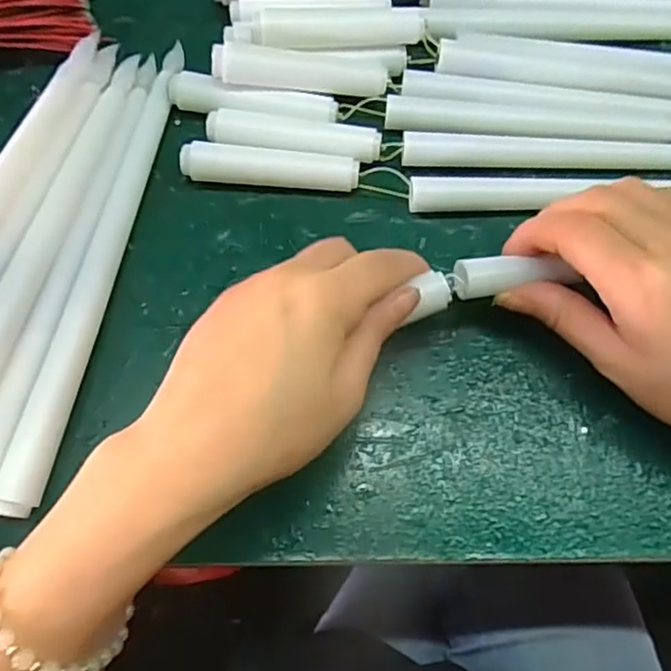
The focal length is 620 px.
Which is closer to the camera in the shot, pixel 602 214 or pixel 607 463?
pixel 602 214

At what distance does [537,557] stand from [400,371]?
9.7 centimetres

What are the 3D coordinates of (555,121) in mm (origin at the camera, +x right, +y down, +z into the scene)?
(116, -113, 329)

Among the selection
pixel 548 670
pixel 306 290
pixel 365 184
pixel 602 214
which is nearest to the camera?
pixel 306 290

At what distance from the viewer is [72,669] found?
0.646 ft

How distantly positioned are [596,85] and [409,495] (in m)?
0.235

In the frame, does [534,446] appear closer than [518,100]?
Yes

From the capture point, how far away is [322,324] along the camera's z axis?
20.9cm

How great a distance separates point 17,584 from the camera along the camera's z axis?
197 mm

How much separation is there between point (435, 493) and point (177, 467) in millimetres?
122

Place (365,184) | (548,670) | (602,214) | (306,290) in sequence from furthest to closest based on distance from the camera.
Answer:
1. (548,670)
2. (365,184)
3. (602,214)
4. (306,290)

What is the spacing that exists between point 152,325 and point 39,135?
10.3cm

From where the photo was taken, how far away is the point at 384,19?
320 mm

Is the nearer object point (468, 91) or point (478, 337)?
point (478, 337)

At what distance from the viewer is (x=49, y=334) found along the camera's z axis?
0.279 metres

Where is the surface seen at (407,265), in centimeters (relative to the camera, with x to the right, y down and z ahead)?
(2.9, -2.8, 25.0)

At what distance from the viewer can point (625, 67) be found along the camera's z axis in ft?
1.082

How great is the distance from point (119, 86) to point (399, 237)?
0.165m

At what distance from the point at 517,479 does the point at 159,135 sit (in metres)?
0.245

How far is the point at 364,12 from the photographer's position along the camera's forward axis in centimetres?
32.4

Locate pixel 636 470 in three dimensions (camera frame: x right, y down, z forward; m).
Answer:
(0.131, 0.059, 0.270)

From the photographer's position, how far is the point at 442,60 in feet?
1.062

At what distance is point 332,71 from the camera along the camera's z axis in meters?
0.315
